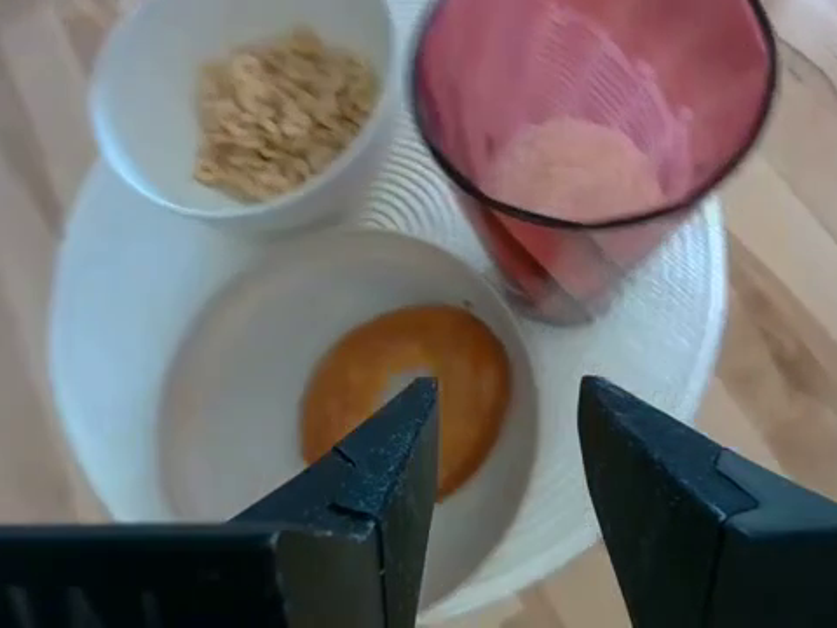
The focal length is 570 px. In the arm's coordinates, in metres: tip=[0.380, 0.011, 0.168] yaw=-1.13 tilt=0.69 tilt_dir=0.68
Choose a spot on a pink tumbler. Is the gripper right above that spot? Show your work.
Pink tumbler: at (654, 68)
Where the gripper would land: (560, 462)
Offset right in the picture ≈ 0.039 m
Offset up in the picture ≈ 0.113 m
Picture right, in the arm's axes = (cos(yaw), sin(yaw)) = (cos(-1.13), sin(-1.13)) = (0.427, -0.904)
Picture up, in the arm's axes = (-sin(yaw), cos(yaw)) = (0.904, 0.427)
Move = offset right × picture right + offset up × picture up = 0.039 × (0.427, -0.904) + 0.113 × (0.904, 0.427) = (0.119, 0.013) m
Goal = tip + move = (0.380, 0.011) + (0.119, 0.013) = (0.499, 0.024) m
Length of the move = √(0.119² + 0.013²) = 0.120 m
Lined up (within 0.02 m)? 0.120 ≥ 0.02, so no
